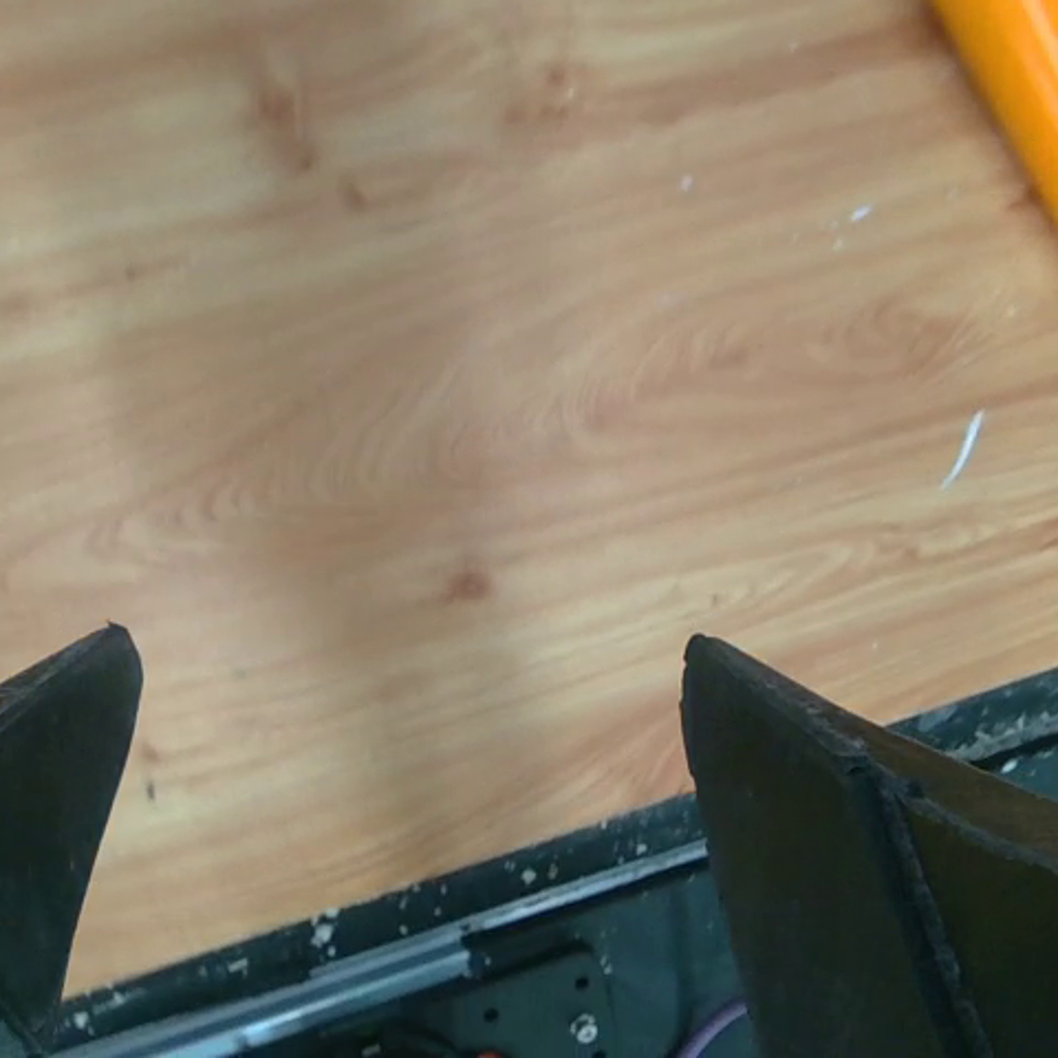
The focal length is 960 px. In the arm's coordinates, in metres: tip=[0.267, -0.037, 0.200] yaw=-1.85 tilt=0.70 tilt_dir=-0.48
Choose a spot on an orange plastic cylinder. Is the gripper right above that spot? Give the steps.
Orange plastic cylinder: pixel (1048, 115)
Where the gripper would land: (317, 475)
Error right in the image ~ 0.248 m
Error up in the image ~ 0.126 m
Image right, in the arm's axes = (cos(yaw), sin(yaw)) = (cos(-1.85), sin(-1.85)) = (-0.276, -0.961)
Image up, in the arm's axes = (-sin(yaw), cos(yaw)) = (0.961, -0.276)
Move = error right * image right + error up * image up = 0.248 * (-0.276, -0.961) + 0.126 * (0.961, -0.276) = (0.053, -0.273) m
Target = tip + move = (0.267, -0.037) + (0.053, -0.273) = (0.320, -0.310) m
Length of the move = sqrt(0.053**2 + (-0.273)**2) = 0.278 m
Lined up (within 0.02 m)? 0.278 >= 0.02, so no
